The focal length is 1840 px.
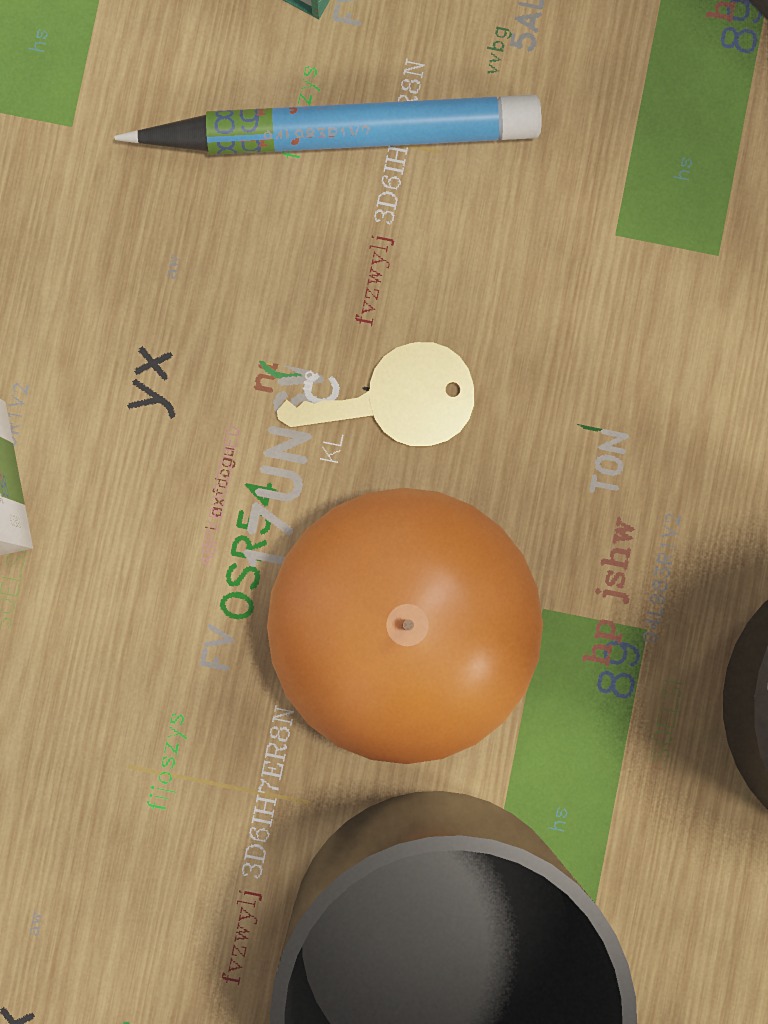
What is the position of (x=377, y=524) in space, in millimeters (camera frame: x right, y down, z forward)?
(-2, 3, 433)

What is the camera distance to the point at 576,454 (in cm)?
48.9

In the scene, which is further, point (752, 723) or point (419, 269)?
point (419, 269)

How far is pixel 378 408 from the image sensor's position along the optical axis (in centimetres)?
48.5

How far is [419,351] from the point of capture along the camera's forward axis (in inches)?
19.15

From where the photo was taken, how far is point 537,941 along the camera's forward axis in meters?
0.48

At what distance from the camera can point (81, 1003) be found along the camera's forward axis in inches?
18.84

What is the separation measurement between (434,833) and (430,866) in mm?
96

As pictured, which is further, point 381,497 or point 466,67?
point 466,67

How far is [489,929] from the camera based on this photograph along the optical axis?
1.564 feet

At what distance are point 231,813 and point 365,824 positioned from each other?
0.05m

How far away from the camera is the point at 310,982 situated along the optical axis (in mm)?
475

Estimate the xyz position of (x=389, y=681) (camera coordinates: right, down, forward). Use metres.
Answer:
(0.001, 0.039, 0.424)

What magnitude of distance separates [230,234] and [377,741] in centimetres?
14.6

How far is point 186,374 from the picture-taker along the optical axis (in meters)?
0.49

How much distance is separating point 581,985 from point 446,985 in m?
0.04
